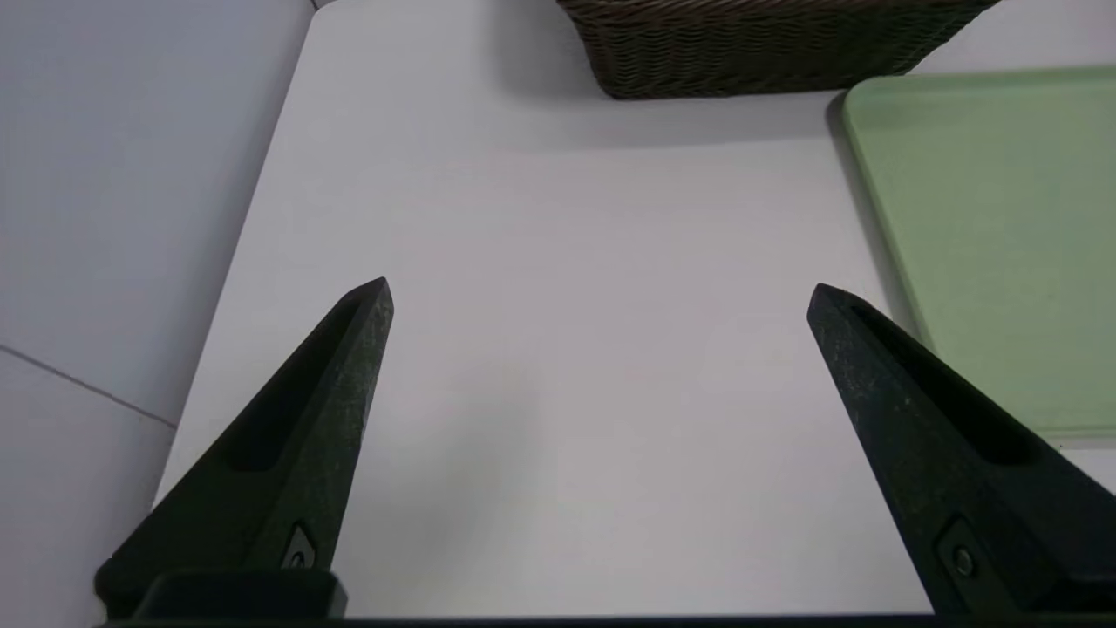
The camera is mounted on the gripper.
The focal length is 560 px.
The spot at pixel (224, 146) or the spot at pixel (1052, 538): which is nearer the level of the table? the spot at pixel (224, 146)
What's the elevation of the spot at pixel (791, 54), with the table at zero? 4.1 centimeters
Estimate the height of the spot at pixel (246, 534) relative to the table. 22.7 centimeters
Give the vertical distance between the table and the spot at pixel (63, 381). 6.0 centimeters
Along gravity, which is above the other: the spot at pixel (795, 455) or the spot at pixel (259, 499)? the spot at pixel (259, 499)
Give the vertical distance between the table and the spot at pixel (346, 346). 20.8 centimeters
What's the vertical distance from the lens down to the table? 29.3 centimeters
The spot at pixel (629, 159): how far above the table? 0.0 centimeters
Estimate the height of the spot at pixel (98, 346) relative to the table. 5.0 centimeters
